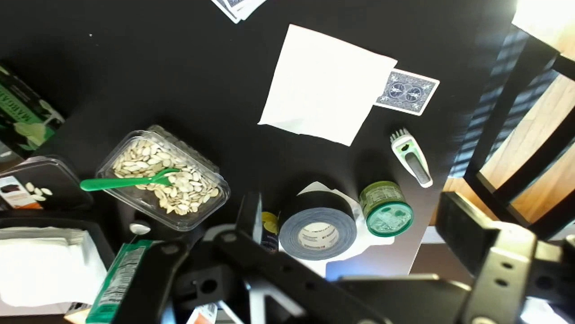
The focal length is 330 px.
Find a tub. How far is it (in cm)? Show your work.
Position in the image: (142, 196)
Endpoints: (115, 147), (212, 212)
Span in pixels = √((212 − 115)² + (212 − 147)²) = 117 px
Actual span ≈ 18.0 cm
Depth = focal length × actual span / span in pixels = 330 × 18.0 / 117 = 50.8 cm
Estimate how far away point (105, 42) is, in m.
0.454
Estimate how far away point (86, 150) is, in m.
0.559
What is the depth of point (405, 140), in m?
0.527
